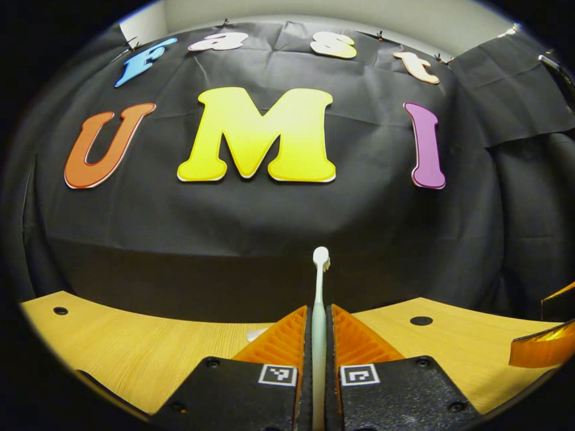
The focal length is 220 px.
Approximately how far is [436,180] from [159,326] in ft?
2.738

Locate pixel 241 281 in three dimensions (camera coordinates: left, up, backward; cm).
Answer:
(10.0, -15.1, -41.3)

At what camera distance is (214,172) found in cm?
43.0

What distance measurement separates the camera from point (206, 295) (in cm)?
39.7

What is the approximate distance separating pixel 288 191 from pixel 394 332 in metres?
0.410

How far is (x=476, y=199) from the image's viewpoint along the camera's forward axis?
54.3 centimetres

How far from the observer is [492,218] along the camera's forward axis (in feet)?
1.775

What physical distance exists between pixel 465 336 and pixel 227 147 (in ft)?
2.238

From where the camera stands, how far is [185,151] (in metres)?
0.427

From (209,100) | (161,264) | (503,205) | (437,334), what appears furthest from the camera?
(503,205)

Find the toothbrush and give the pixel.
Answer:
(319, 292)

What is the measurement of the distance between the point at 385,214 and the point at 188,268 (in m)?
0.467

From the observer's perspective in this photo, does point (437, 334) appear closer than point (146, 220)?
Yes

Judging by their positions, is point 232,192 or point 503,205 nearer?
point 232,192

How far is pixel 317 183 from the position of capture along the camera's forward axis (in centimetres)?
46.6

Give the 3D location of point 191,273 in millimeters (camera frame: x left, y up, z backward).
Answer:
(204, -131, -395)

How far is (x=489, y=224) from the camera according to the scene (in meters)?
0.542

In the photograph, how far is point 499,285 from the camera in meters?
0.508
